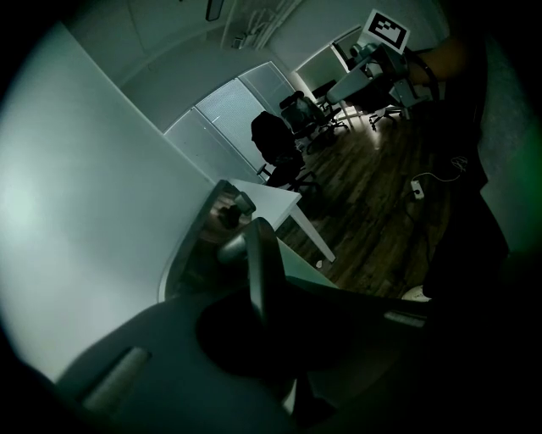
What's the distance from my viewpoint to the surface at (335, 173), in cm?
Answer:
about 156.5 cm
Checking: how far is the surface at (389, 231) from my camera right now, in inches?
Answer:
about 30.0 in
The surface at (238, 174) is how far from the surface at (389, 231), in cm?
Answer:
about 263.9 cm
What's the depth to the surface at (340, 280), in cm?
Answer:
about 82.1 cm
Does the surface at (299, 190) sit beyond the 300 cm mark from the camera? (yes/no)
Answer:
no
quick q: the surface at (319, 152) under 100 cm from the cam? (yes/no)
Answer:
no
